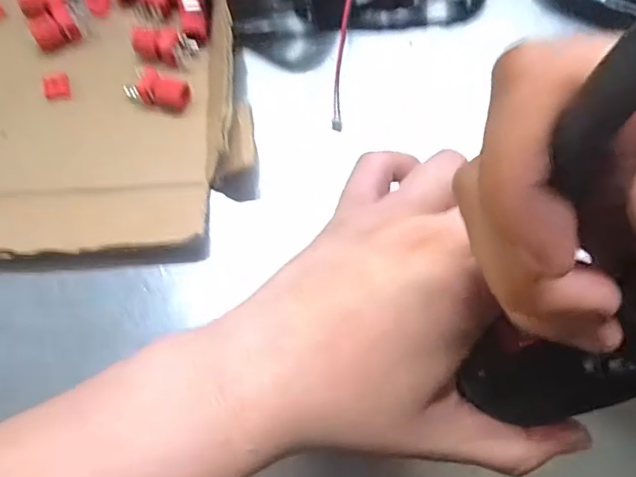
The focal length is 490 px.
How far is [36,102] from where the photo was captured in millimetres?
285

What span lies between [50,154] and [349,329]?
8.25 inches

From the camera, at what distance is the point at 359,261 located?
187 millimetres

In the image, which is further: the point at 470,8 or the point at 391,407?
the point at 470,8

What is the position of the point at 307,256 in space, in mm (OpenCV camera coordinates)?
(-4, 7, 198)

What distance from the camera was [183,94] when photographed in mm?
254

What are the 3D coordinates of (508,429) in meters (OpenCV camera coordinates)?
(0.068, 0.069, 0.177)

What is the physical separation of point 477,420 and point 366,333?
2.08 inches

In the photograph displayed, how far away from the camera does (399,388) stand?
0.168 m

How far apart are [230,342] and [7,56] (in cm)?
23.2

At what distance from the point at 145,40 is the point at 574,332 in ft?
0.803

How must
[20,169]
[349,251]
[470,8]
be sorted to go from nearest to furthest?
[349,251], [20,169], [470,8]

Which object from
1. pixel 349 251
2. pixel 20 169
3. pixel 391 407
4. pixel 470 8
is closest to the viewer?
pixel 391 407

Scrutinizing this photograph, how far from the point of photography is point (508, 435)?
17.7 cm

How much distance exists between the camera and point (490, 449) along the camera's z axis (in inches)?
6.97

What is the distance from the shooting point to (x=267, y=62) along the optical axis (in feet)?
0.958

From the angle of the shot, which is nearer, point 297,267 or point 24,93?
point 297,267

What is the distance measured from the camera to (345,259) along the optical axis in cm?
18.8

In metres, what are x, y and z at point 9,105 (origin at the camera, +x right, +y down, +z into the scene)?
(-0.175, -0.075, 0.281)

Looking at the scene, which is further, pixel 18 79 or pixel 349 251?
pixel 18 79

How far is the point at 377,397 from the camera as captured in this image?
168mm

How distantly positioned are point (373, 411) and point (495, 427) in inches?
1.85
